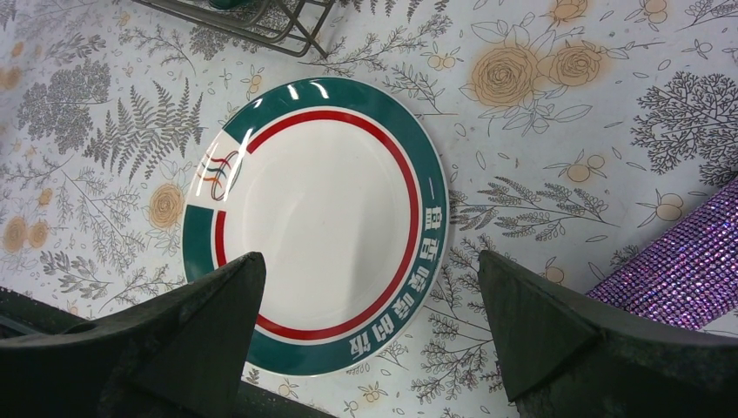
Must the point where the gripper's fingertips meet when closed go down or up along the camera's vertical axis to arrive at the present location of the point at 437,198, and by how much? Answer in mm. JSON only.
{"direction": "up", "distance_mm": 27}

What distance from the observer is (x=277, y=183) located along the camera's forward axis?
282 mm

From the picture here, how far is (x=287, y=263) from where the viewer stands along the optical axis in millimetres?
267

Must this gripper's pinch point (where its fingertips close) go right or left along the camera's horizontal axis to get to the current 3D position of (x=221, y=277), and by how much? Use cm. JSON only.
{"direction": "left", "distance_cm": 4.4}

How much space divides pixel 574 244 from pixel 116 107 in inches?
16.68

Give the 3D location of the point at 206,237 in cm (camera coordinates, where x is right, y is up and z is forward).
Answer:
(-12.5, -1.8, 28.3)

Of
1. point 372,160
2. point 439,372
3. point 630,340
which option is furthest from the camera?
point 372,160

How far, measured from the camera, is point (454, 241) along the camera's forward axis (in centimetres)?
23.3

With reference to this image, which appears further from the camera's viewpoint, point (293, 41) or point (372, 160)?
point (293, 41)

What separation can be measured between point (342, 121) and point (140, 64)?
0.250 metres

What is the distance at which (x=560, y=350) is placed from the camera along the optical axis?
0.274 feet

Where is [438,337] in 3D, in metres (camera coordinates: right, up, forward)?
(0.040, -0.075, 0.227)

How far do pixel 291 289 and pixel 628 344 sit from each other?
0.225m

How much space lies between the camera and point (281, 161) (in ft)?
0.928

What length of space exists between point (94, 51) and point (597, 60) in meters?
0.480

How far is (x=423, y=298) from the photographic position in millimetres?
208

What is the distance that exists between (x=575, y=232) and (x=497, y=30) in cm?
14.0

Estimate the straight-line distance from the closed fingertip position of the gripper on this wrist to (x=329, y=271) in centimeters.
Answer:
11.3

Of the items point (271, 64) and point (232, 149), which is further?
point (271, 64)

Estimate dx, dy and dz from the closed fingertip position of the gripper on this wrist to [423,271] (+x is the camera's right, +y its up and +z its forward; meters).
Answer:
(0.030, -0.015, 0.068)

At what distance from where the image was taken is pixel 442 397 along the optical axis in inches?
8.67

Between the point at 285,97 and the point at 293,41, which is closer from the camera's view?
the point at 285,97

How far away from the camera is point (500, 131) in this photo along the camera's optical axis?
0.771ft

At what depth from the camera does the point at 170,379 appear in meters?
0.081

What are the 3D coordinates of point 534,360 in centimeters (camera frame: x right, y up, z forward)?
(4.2, -3.8, 9.8)

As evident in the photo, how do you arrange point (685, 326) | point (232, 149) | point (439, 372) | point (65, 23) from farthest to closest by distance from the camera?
point (65, 23) > point (232, 149) > point (439, 372) > point (685, 326)

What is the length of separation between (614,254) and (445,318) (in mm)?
100
